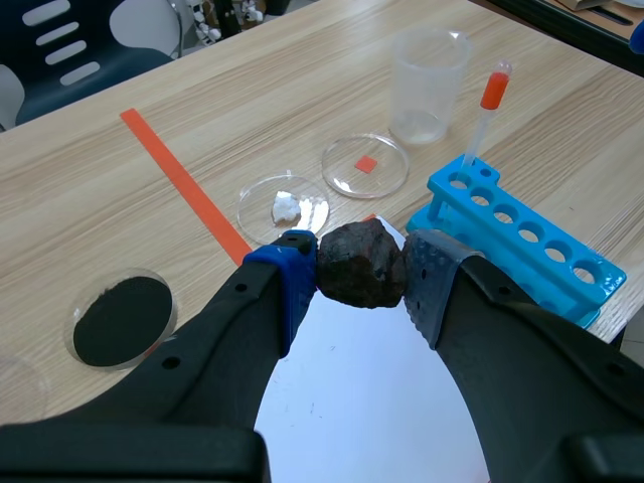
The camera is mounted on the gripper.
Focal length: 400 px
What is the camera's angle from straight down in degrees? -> 35 deg
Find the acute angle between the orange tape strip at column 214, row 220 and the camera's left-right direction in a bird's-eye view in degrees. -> 52 deg
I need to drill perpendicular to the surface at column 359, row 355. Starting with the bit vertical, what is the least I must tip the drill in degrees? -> 1 deg
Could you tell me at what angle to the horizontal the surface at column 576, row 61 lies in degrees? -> 0 deg
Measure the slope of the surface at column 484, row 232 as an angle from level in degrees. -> 76 deg
